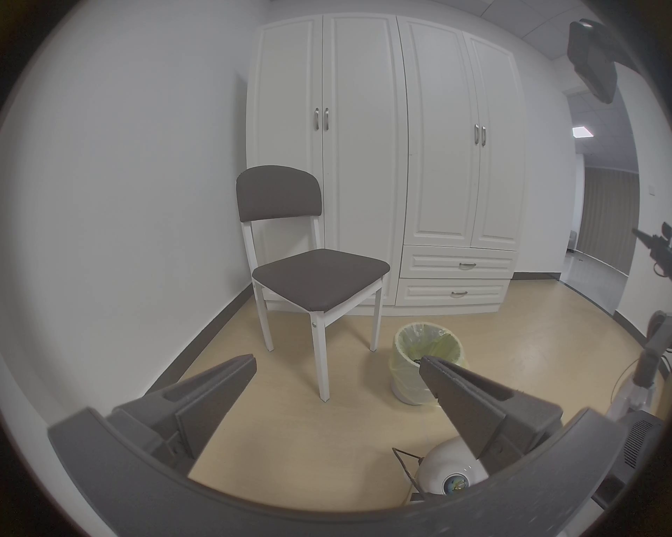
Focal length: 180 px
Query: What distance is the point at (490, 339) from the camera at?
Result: 778 millimetres
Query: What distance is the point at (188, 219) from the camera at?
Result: 691 millimetres
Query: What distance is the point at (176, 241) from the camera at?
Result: 634 millimetres
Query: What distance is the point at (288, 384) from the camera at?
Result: 638 millimetres
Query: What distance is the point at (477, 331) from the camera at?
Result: 857 millimetres
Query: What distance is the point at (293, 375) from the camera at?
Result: 679 millimetres
